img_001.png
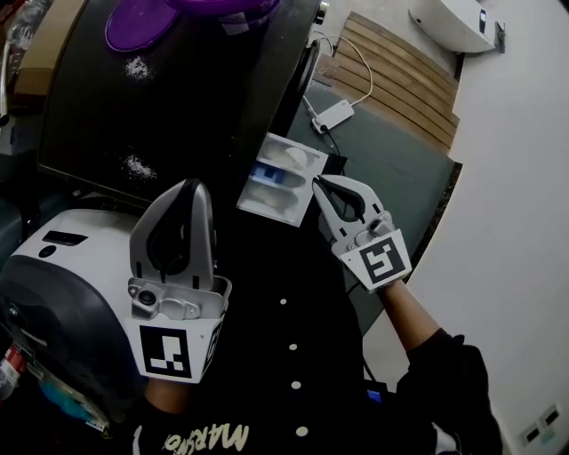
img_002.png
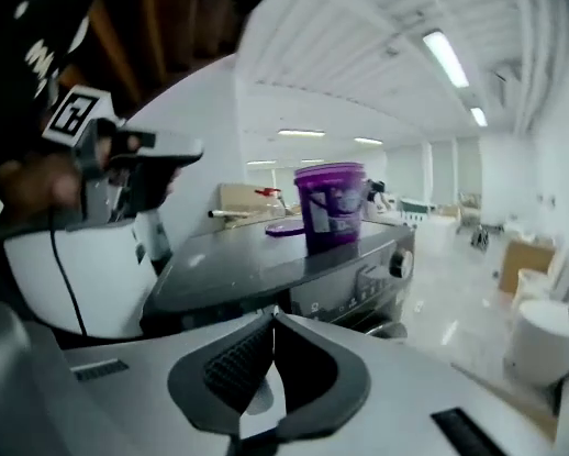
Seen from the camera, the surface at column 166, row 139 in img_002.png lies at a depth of 0.14 meters.
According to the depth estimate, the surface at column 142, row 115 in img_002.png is 1.03 meters from the camera.
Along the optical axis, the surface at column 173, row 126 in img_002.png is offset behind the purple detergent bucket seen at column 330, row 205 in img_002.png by 0.89 meters.
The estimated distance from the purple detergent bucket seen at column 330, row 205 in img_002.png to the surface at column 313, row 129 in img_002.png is 3.96 meters.
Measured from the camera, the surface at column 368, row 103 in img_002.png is 2.59 meters away.
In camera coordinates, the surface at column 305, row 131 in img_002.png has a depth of 3.51 meters.
